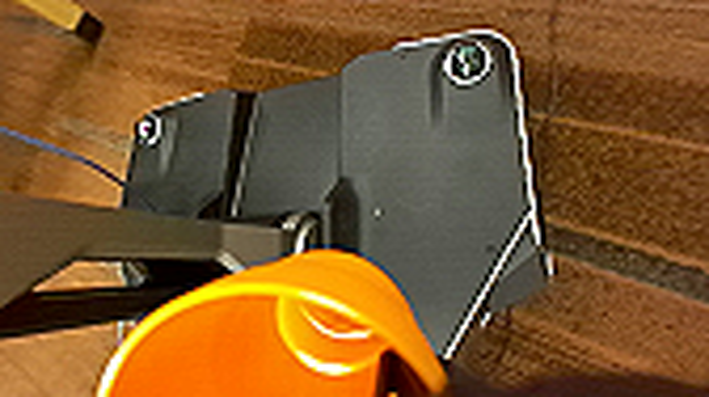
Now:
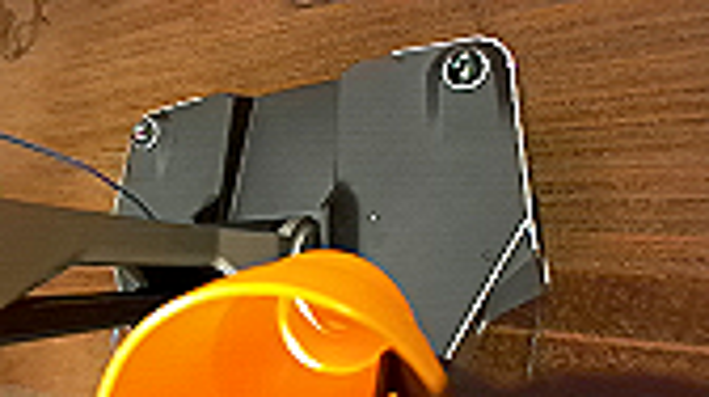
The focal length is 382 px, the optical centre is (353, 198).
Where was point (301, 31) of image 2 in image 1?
out of view
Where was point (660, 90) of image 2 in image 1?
out of view
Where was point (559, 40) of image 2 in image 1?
out of view
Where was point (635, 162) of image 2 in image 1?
out of view
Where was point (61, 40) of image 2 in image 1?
out of view
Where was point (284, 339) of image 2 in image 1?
moved
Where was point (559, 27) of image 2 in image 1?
out of view
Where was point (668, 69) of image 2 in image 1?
out of view
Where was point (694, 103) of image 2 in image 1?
out of view
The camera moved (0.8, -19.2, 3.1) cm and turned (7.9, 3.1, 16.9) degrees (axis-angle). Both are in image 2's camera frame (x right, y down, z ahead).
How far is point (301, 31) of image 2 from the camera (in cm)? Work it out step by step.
In image 1: out of view, so can't triangulate
Depth ≈ 84.5 cm
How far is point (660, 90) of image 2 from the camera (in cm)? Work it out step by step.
In image 1: out of view, so can't triangulate
Depth ≈ 56.6 cm
